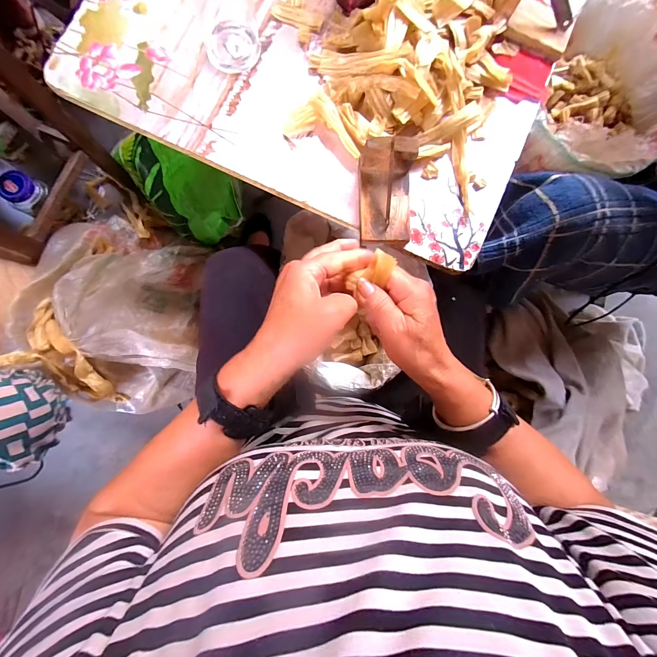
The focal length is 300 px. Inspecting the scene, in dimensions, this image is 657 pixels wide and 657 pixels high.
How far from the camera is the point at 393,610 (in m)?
0.144

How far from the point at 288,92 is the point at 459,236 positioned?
0.965 ft

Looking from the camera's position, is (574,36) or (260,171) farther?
(574,36)

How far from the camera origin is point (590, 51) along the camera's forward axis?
20.84 inches

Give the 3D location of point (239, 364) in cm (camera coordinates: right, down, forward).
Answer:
(-6.8, 2.7, 23.1)

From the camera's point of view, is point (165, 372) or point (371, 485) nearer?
point (371, 485)

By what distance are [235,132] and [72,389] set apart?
2.092 ft

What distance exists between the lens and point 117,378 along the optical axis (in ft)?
2.113

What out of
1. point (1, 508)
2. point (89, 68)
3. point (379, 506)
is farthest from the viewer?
point (1, 508)

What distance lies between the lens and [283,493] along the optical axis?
0.660ft

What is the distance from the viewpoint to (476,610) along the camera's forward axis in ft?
0.479

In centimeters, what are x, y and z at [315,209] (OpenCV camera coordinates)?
(-1.7, -15.3, 39.1)

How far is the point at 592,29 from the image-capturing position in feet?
1.671

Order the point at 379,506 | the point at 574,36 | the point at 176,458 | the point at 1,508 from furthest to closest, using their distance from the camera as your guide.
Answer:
the point at 1,508
the point at 574,36
the point at 176,458
the point at 379,506

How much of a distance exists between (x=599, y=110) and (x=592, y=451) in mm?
645

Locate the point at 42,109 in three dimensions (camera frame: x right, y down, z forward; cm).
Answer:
(-54.4, -41.7, 57.8)

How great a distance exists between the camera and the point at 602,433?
2.085 ft

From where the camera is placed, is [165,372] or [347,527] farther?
[165,372]

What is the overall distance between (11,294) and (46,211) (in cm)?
21.2

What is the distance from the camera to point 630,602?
0.171 m

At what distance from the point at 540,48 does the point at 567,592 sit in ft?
1.952

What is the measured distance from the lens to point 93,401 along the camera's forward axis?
2.322 feet

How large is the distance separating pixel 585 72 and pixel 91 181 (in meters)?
1.146
